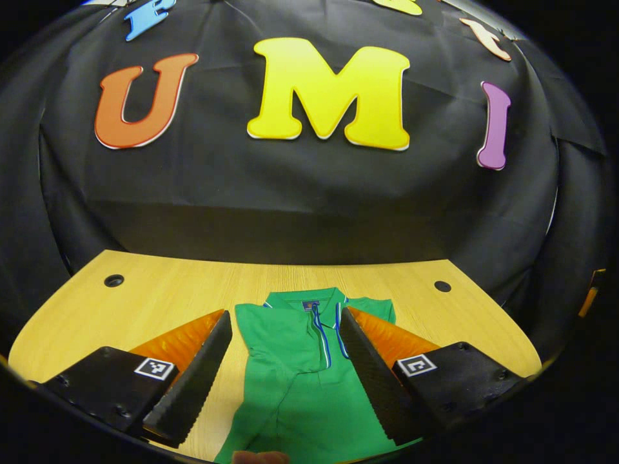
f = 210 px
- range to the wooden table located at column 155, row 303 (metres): 0.308
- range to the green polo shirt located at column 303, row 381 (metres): 0.211
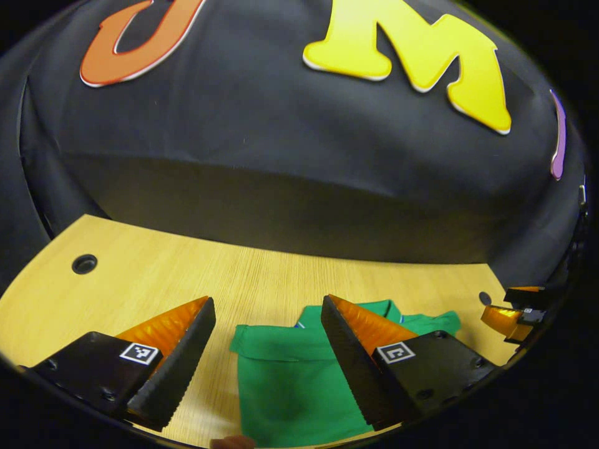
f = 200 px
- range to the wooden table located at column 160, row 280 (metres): 0.219
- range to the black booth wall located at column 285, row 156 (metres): 0.197
